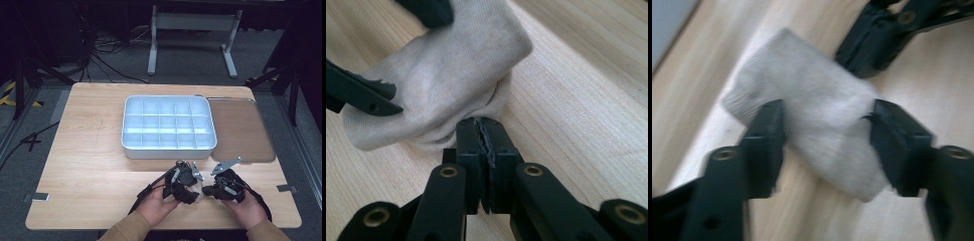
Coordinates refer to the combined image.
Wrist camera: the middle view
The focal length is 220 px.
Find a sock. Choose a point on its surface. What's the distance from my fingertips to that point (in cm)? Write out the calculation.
Where the fingertips would meet: pixel (475, 133), depth ≈ 11.2 cm
Sock: pixel (447, 70), depth ≈ 9.0 cm
Ahead = object depth - fingertip depth = 9.0 - 11.2 = -2.2 cm
Right of the fingertips ≈ -1.3 cm
Down from the fingertips ≈ -2.7 cm
Straight-line distance = √(ahead² + right² + down²) = √((-2.2)² + (-1.3)² + (-2.7)²) = 3.7 cm
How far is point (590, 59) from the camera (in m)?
0.114
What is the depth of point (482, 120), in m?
0.088
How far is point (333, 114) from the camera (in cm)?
13.5
